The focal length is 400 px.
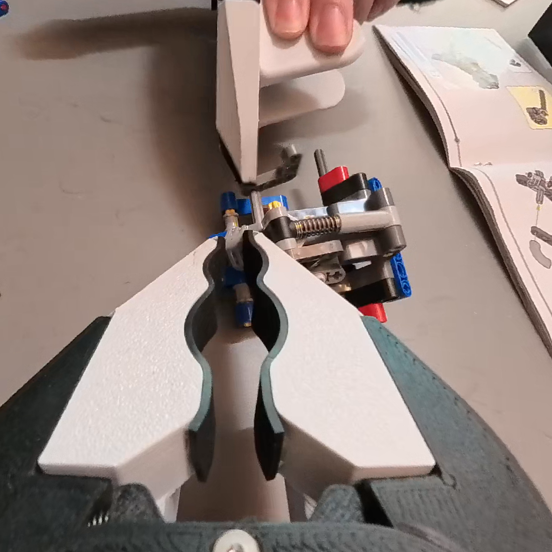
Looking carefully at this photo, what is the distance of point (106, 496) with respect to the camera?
58 mm

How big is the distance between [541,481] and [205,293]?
0.16 metres

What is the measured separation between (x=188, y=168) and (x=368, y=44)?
175mm

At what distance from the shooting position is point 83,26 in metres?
0.24

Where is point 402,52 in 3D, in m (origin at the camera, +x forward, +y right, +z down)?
(0.282, 0.082, -0.151)

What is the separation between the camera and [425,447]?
0.228 feet

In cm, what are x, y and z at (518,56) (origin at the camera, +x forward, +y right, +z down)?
(31.6, 17.3, -16.0)

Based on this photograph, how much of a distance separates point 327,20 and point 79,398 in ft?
0.52

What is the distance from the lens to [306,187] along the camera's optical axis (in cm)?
21.8

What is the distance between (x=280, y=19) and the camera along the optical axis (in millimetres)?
155

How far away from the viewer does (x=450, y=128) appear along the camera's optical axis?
0.25m

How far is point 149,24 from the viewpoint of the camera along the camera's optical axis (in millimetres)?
251

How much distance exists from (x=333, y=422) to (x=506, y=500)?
1.04 inches

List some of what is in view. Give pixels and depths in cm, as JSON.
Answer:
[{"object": "toy-brick assembly", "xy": [343, 236], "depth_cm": 16.0}, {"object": "open instruction booklet", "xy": [535, 210], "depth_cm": 23.3}]

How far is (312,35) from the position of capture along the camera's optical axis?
0.16 meters
